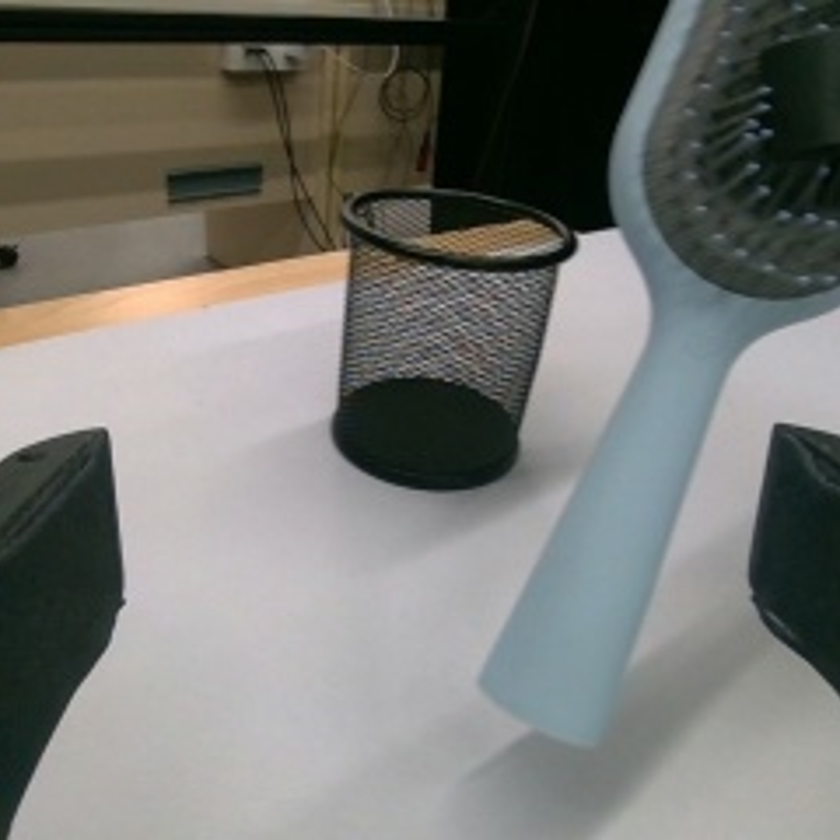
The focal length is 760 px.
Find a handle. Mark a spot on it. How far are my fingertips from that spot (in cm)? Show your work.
Where the fingertips would meet: pixel (422, 470), depth ≈ 11.4 cm
Handle: pixel (561, 656), depth ≈ 17.2 cm
Forward = object depth − fingertip depth = 17.2 − 11.4 = 5.8 cm
Right of the fingertips ≈ 3.7 cm
Down from the fingertips ≈ 4.6 cm
Total distance = √(forward² + right² + down²) = √(5.8² + 3.7² + 4.6²) = 8.3 cm
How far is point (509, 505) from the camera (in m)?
0.30
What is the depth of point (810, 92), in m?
0.16
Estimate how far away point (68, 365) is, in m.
0.37
